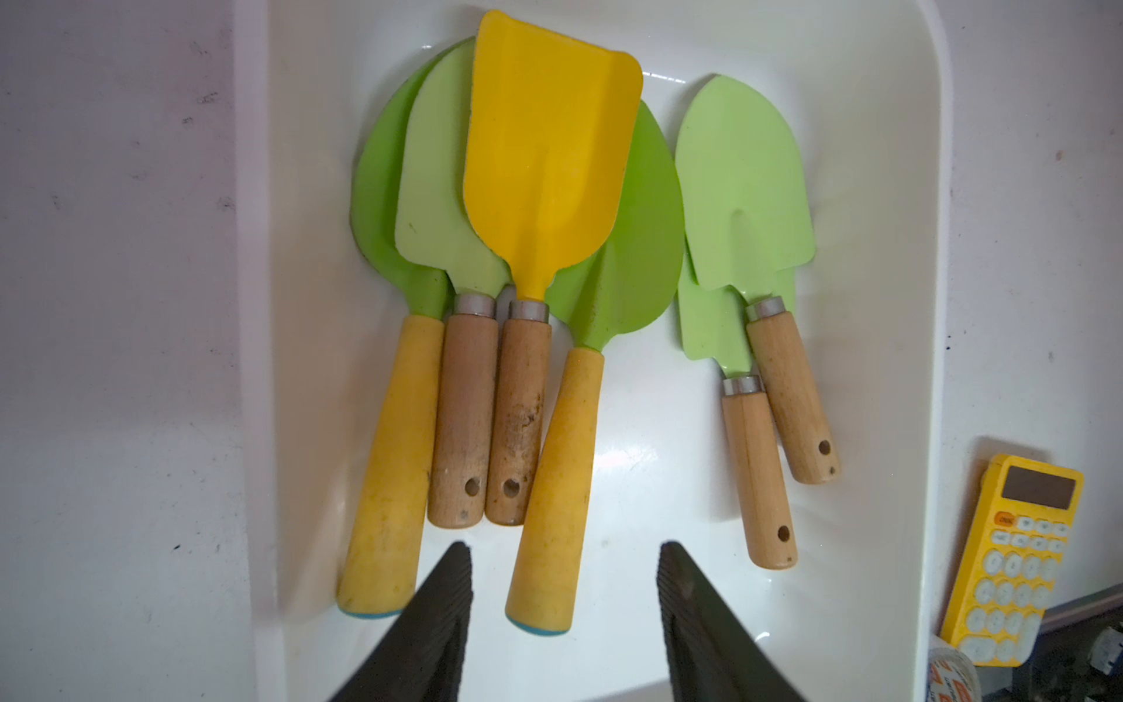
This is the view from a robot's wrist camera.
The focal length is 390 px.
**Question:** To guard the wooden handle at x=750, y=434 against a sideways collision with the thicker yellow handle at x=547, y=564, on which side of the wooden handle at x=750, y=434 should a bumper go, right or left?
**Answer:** Left.

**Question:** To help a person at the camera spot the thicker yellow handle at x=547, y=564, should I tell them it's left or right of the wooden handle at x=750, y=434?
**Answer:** Left.

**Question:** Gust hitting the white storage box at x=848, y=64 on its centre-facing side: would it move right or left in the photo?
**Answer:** Right.

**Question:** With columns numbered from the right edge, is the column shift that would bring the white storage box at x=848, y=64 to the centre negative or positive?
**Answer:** Positive.

